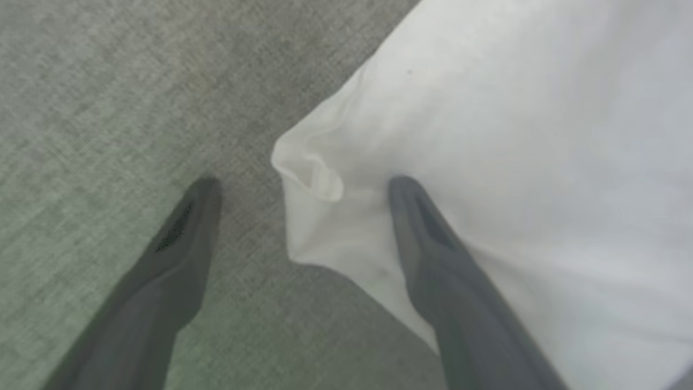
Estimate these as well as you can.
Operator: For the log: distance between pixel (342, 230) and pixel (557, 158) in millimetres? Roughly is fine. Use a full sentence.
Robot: Taking depth into account, pixel (342, 230) and pixel (557, 158) are 55 millimeters apart.
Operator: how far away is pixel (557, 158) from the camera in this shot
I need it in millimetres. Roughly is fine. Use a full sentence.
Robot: The camera is separated from pixel (557, 158) by 105 millimeters.
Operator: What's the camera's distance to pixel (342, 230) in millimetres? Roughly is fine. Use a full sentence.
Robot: From the viewpoint of this photo, pixel (342, 230) is 100 millimeters away.
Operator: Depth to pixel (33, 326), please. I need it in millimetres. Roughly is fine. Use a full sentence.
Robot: Measured from the camera, pixel (33, 326) is 90 millimeters away.
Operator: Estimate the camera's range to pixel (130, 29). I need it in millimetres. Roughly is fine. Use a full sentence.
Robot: From where the picture was taken, pixel (130, 29) is about 84 millimeters away.
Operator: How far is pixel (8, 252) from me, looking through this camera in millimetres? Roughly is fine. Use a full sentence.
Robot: From the viewpoint of this photo, pixel (8, 252) is 86 millimeters away.
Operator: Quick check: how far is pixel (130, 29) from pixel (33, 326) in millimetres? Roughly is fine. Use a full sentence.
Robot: A string stretched from pixel (130, 29) to pixel (33, 326) would measure 67 millimeters.
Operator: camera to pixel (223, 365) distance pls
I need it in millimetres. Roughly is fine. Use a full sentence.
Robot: The distance between the lens and pixel (223, 365) is 101 millimeters.
